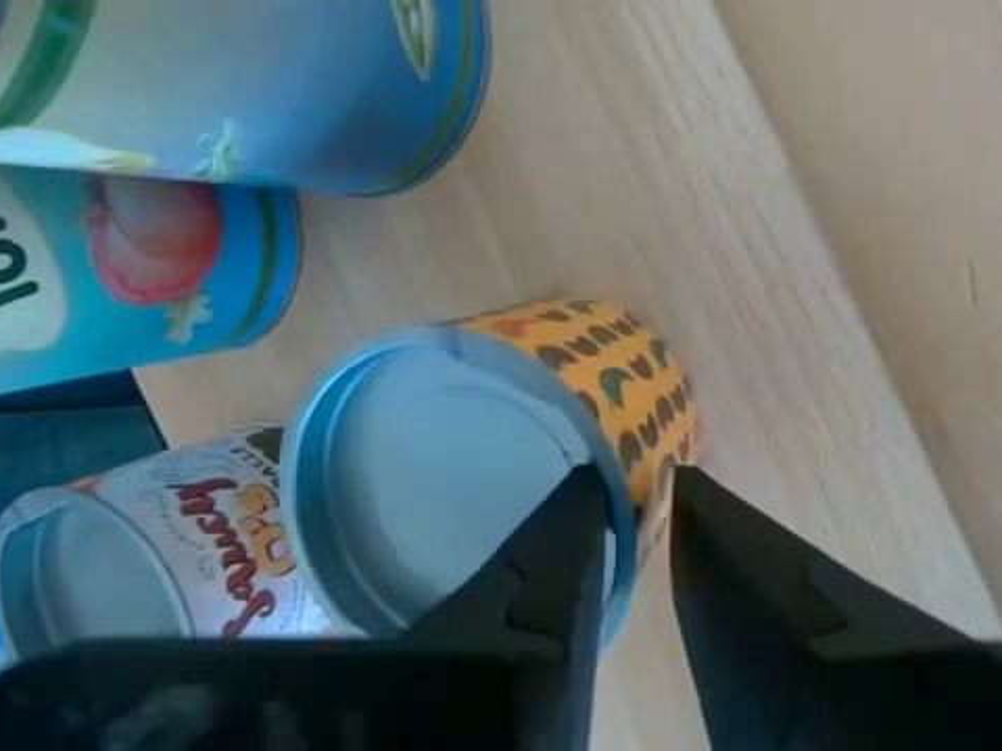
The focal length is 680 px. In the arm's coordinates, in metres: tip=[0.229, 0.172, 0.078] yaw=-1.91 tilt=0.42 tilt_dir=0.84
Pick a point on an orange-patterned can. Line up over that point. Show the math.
Orange-patterned can: pixel (518, 451)
Going straight down, the gripper lands at: (647, 490)
Gap right in the image ≈ -0.023 m
Gap up in the image ≈ 0.004 m
Image right, in the arm's axes = (cos(yaw), sin(yaw)) = (cos(-1.91), sin(-1.91)) = (-0.333, -0.943)
Image up, in the arm's axes = (-sin(yaw), cos(yaw)) = (0.943, -0.333)
Move = gap right * image right + gap up * image up = -0.023 * (-0.333, -0.943) + 0.004 * (0.943, -0.333) = (0.011, 0.020) m
Goal = tip + move = (0.229, 0.172) + (0.011, 0.020) = (0.240, 0.192) m
Distance to move = sqrt(0.011^2 + 0.020^2) = 0.023 m
Lined up before the move (within 0.02 m)? 0.023 >= 0.02, so no
